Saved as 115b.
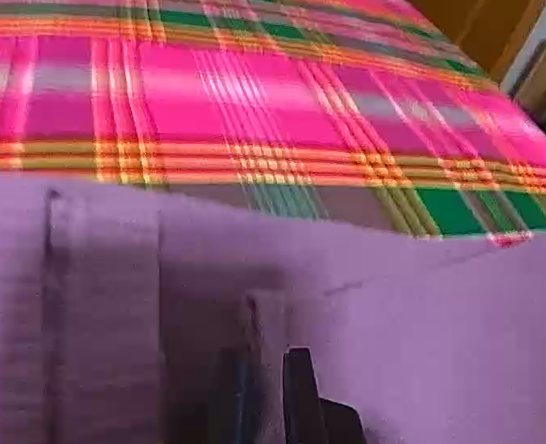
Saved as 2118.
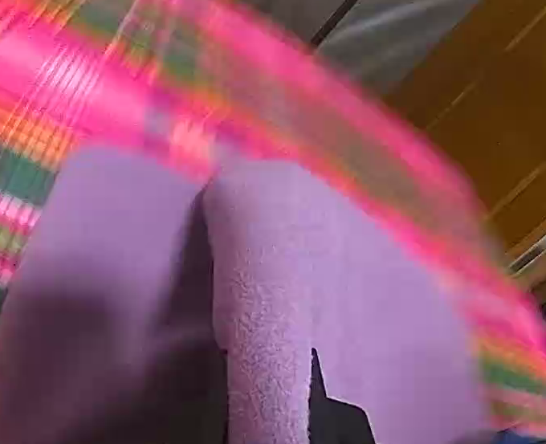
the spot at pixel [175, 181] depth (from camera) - 22.0 cm.
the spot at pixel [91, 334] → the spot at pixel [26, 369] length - 2.6 cm.
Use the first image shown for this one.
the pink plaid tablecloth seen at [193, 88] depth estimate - 27.0 cm.
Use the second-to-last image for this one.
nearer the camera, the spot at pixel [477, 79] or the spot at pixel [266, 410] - The spot at pixel [266, 410].
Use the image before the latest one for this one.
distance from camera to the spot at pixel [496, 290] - 17.2 cm.
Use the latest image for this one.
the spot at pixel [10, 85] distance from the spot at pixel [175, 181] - 11.6 cm.
